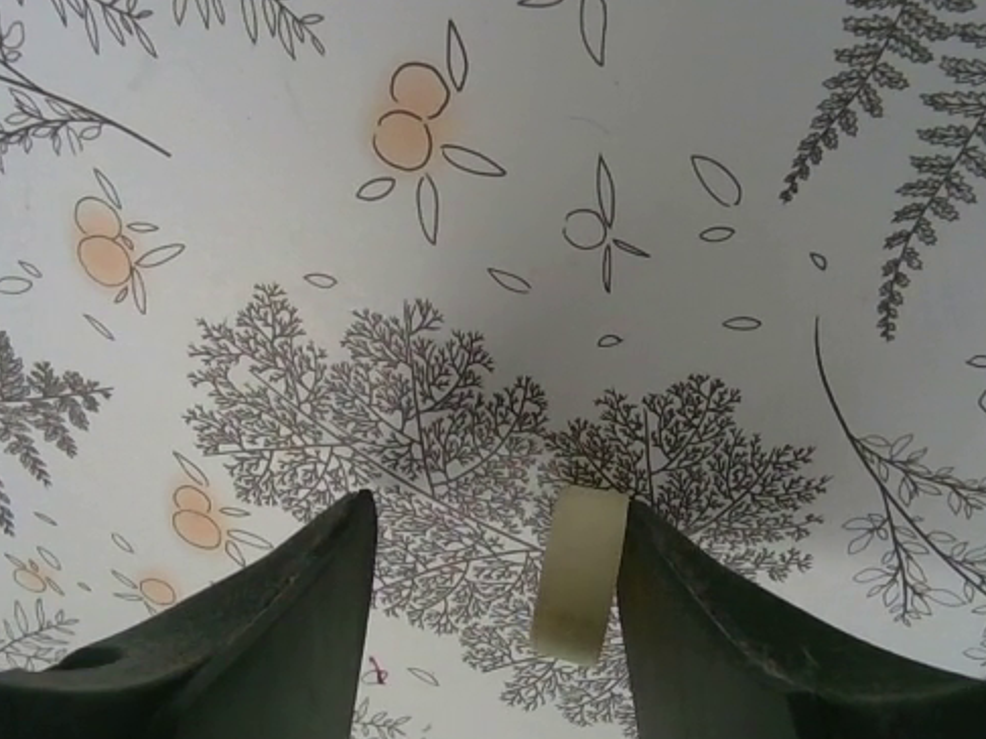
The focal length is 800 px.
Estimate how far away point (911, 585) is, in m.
0.147
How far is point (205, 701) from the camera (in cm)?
6.3
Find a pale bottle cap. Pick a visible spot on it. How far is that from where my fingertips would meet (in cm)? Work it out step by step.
Where the fingertips would meet: pixel (491, 512), depth ≈ 14.9 cm
Pale bottle cap: pixel (579, 571), depth ≈ 13.5 cm
Ahead = object depth - fingertip depth = 13.5 - 14.9 = -1.4 cm
Right of the fingertips ≈ 1.5 cm
Down from the fingertips ≈ 0.8 cm
Straight-line distance = √(ahead² + right² + down²) = √((-1.4)² + 1.5² + 0.8²) = 2.2 cm
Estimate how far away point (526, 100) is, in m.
0.118
